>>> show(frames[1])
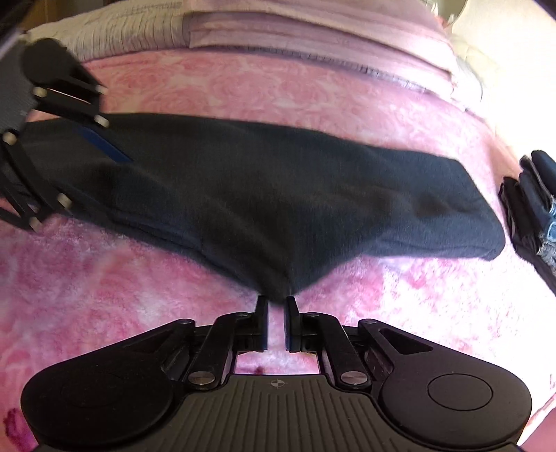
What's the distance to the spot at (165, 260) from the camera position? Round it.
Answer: about 22 centimetres
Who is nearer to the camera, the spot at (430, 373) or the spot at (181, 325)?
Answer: the spot at (430, 373)
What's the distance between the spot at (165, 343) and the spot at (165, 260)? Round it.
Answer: about 16 centimetres
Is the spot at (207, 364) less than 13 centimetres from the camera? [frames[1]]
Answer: yep
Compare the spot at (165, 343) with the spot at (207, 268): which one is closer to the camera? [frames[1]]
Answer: the spot at (165, 343)
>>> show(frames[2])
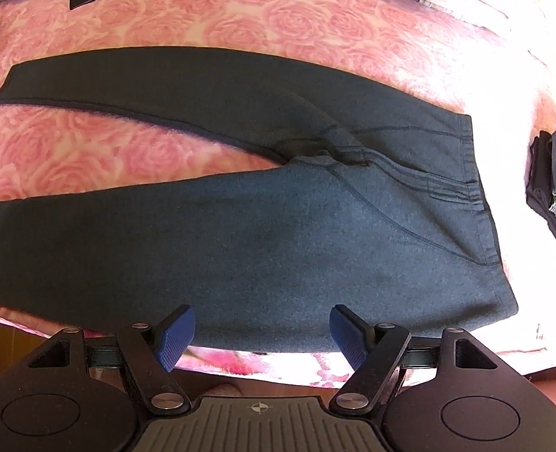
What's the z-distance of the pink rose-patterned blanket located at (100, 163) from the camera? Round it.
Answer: about 36 centimetres
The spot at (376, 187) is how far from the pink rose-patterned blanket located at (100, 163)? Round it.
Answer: about 35 centimetres
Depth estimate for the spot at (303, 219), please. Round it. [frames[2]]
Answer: about 35 centimetres
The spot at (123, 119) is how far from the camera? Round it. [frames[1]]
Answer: about 29 centimetres
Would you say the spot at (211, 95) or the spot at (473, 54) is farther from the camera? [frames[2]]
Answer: the spot at (473, 54)
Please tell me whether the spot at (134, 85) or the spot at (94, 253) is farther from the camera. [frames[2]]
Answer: the spot at (134, 85)
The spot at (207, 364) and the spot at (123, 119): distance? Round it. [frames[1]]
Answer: about 36 centimetres
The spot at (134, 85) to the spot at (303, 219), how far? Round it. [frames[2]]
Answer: about 32 centimetres
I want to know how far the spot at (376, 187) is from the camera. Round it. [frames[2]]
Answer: about 36 centimetres
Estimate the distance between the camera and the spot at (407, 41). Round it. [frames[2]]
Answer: about 54 centimetres
